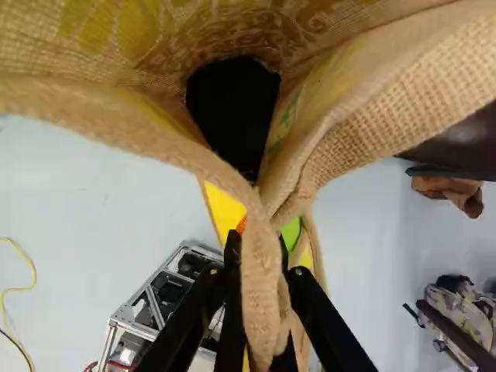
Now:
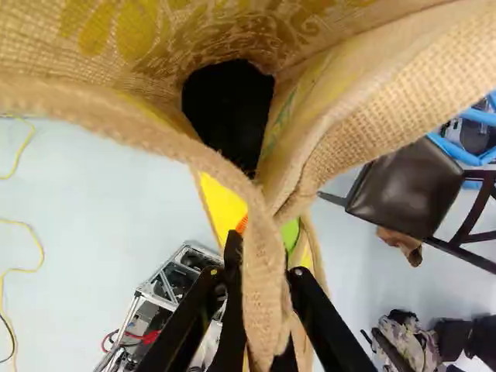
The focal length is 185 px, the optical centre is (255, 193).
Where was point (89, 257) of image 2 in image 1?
[81, 264]
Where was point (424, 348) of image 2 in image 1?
[490, 317]
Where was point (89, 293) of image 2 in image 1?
[90, 303]
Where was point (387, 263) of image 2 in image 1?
[430, 221]
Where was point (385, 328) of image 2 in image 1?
[434, 299]
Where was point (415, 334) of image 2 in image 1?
[474, 302]
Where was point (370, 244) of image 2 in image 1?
[407, 201]
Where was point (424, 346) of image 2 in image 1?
[490, 314]
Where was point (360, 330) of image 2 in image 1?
[403, 304]
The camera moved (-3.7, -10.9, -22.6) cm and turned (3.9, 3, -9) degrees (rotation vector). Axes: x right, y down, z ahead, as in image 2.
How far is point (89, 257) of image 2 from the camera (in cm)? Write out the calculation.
In image 1: (81, 264)
Lens distortion: small
Without the rotation = (81, 264) rotated by (-3.9, -3, 9) degrees = (46, 252)
Parallax in x = 46 - 89 = -43 px
Pixels from centre = 46 - 255 = -209 px
Depth = (focal length · move right - pixels from centre · move ahead) / parallax = (185 · (-3.7) - (-209) · (-22.6)) / (-43) = (-684.5 - 4723.4) / (-43) = -5407.9 / (-43) = 125.8 cm
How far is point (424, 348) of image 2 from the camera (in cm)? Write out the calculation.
In image 1: (490, 317)
Lens distortion: too large to triangulate
Estimated depth ≈ 103.1 cm
